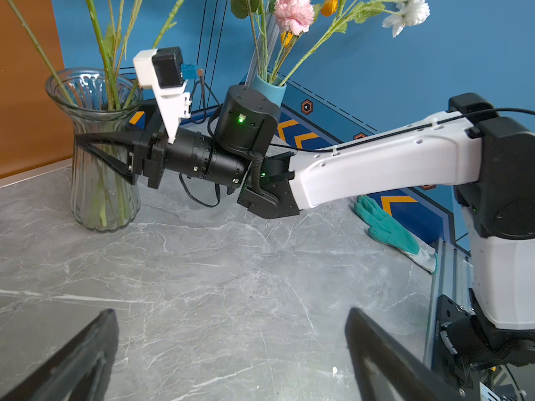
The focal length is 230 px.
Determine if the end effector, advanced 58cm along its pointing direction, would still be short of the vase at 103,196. No
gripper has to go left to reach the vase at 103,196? Yes
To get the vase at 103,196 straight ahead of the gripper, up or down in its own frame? Down
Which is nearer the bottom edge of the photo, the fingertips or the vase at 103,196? The fingertips
